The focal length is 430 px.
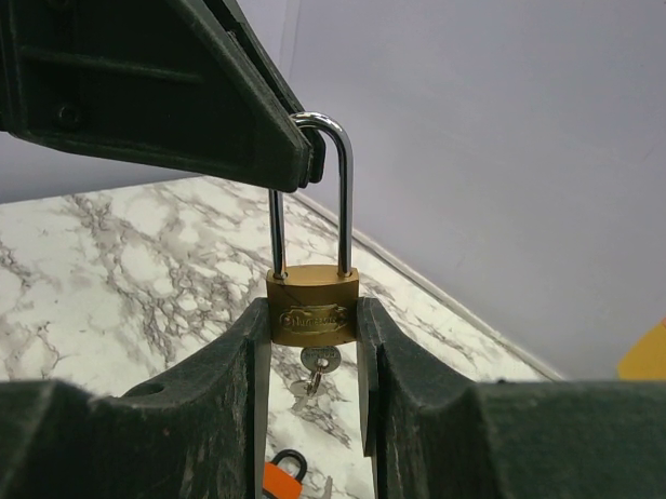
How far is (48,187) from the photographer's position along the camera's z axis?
641mm

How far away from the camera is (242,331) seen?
110 mm

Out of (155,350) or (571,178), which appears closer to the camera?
(155,350)

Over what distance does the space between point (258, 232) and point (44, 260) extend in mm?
302

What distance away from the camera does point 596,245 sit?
0.565m

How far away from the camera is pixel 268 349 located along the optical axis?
0.139 m

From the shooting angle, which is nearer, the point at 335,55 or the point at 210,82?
the point at 210,82

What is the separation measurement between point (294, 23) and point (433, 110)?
1.108ft

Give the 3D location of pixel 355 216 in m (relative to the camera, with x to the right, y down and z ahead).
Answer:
(0.043, -0.063, 0.817)

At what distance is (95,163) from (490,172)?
2.021 ft

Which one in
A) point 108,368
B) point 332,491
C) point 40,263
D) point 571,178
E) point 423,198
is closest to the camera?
point 332,491

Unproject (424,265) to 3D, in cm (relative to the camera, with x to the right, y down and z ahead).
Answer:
(16.0, 2.7, 74.5)

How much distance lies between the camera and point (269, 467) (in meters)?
0.362

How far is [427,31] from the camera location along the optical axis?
25.27 inches

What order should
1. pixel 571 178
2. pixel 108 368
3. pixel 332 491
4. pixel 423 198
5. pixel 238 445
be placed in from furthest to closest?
pixel 423 198, pixel 571 178, pixel 108 368, pixel 332 491, pixel 238 445

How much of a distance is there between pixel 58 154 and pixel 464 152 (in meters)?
0.611

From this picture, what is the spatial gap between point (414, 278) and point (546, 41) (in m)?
0.397

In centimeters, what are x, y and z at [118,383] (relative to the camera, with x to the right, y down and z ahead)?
(-20.8, 13.0, 40.9)

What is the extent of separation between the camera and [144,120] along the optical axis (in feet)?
0.386

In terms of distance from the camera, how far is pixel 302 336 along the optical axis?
14.1cm

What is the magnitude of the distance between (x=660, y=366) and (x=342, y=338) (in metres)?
0.472

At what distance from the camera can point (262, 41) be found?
785 mm

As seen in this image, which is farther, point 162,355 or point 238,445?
point 162,355
